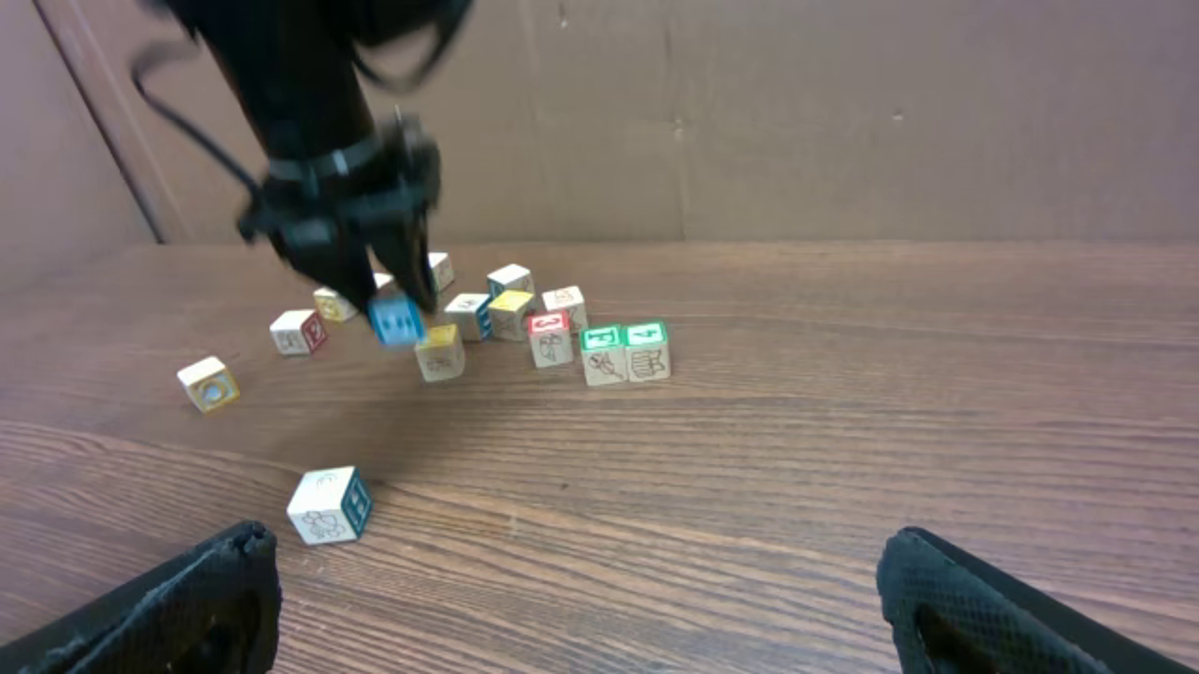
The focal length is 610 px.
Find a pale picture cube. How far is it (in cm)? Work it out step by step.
Position in the image: (330, 504)
Opposite edges: (287, 511), (372, 500)
Size in the image = √((372 - 287)² + (511 - 500)²) = 86 px
Actual size ≈ 4.5 cm
Distance = focal length · actual size / size in the image = 610 · 4.5 / 86 = 31.9 cm
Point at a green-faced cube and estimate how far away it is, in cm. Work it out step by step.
Position in the image: (647, 345)
Opposite edges: (644, 325), (650, 379)
Size in the image = √((650 - 644)² + (379 - 325)²) = 54 px
Actual size ≈ 3.8 cm
Distance = focal length · actual size / size in the image = 610 · 3.8 / 54 = 42.9 cm
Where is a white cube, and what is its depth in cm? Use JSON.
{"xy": [564, 300], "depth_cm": 49.2}
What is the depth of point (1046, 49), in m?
0.462
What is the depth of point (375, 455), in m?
0.403
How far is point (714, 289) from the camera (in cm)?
53.6
